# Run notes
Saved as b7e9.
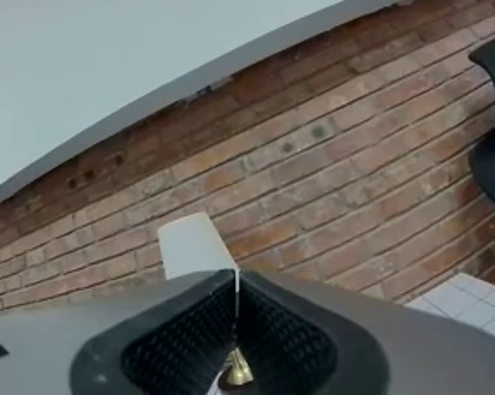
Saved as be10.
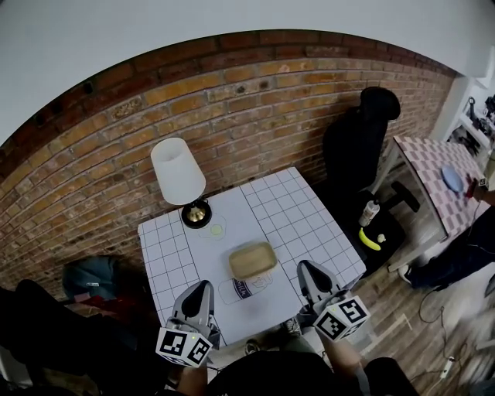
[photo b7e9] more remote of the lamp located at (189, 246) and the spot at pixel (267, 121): The spot at pixel (267, 121)
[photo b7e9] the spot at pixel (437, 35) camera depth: 55.4 centimeters
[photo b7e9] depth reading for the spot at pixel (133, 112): 59.3 centimeters
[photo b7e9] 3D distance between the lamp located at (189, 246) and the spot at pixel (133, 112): 36.6 centimeters
